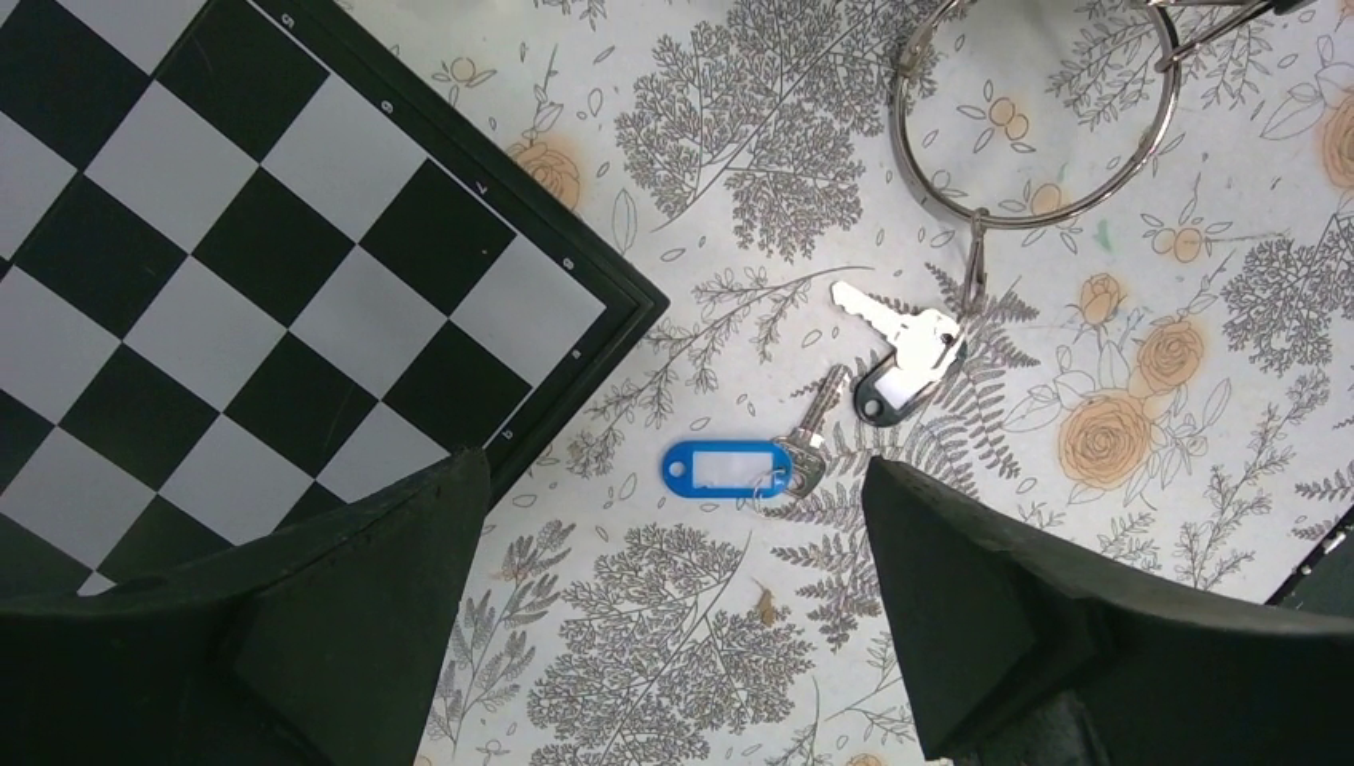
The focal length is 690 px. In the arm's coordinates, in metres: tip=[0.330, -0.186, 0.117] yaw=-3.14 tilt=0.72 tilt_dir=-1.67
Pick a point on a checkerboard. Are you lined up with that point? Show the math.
Checkerboard: at (312, 304)
Going straight down, the gripper lands at: (648, 395)
Gap right in the image: about -0.107 m
Gap up in the image: about 0.034 m
Image right, in the arm's axes = (cos(yaw), sin(yaw)) = (cos(-3.14), sin(-3.14)) = (-1.000, -0.002)
Image up, in the arm's axes = (-sin(yaw), cos(yaw)) = (0.002, -1.000)
Move = gap right * image right + gap up * image up = -0.107 * (-1.000, -0.002) + 0.034 * (0.002, -1.000) = (0.107, -0.034) m
Goal = tip + move = (0.330, -0.186) + (0.107, -0.034) = (0.437, -0.220) m
Distance to move = sqrt(0.107^2 + (-0.034)^2) = 0.112 m
Lined up (within 0.02 m)? 0.112 >= 0.02, so no
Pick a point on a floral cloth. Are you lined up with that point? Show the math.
Floral cloth: at (669, 639)
Going straight down, the gripper lands at: (648, 395)
Gap right in the image: about 0.009 m
Gap up in the image: about -0.100 m
Image right, in the arm's axes = (cos(yaw), sin(yaw)) = (cos(-3.14), sin(-3.14)) = (-1.000, -0.002)
Image up, in the arm's axes = (-sin(yaw), cos(yaw)) = (0.002, -1.000)
Move = gap right * image right + gap up * image up = 0.009 * (-1.000, -0.002) + (-0.100) * (0.002, -1.000) = (-0.009, 0.100) m
Goal = tip + move = (0.330, -0.186) + (-0.009, 0.100) = (0.321, -0.086) m
Distance to move = sqrt((-0.009)^2 + 0.100^2) = 0.100 m
Lined up (within 0.02 m)? 0.100 >= 0.02, so no
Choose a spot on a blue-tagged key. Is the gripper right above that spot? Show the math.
Blue-tagged key: at (712, 469)
Going straight down, the gripper lands at: (648, 395)
Gap right in the image: about 0.024 m
Gap up in the image: about -0.028 m
Image right, in the arm's axes = (cos(yaw), sin(yaw)) = (cos(-3.14), sin(-3.14)) = (-1.000, -0.002)
Image up, in the arm's axes = (-sin(yaw), cos(yaw)) = (0.002, -1.000)
Move = gap right * image right + gap up * image up = 0.024 * (-1.000, -0.002) + (-0.028) * (0.002, -1.000) = (-0.024, 0.028) m
Goal = tip + move = (0.330, -0.186) + (-0.024, 0.028) = (0.306, -0.158) m
Distance to move = sqrt((-0.024)^2 + 0.028^2) = 0.037 m
Lined up (within 0.02 m)? 0.037 >= 0.02, so no
